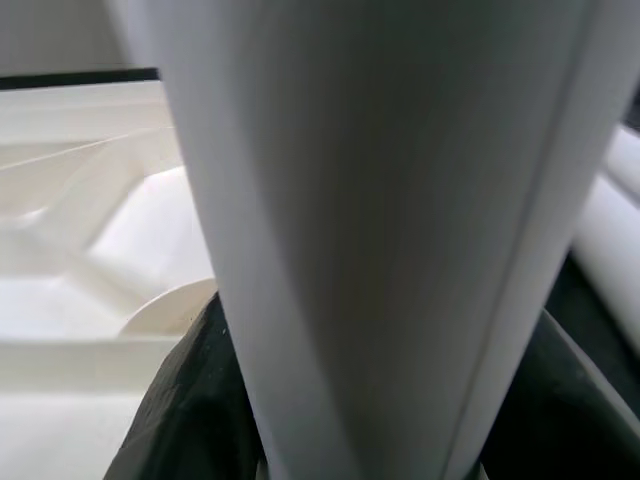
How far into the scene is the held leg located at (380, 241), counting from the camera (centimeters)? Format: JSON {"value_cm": 5.2}
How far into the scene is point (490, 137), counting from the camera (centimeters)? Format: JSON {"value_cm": 4.7}
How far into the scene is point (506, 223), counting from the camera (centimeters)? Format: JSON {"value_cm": 5.2}
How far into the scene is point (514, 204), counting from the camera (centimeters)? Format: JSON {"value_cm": 5.1}
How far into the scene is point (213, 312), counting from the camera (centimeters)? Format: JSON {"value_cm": 6.5}
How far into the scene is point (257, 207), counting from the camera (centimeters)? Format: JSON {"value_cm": 5.4}
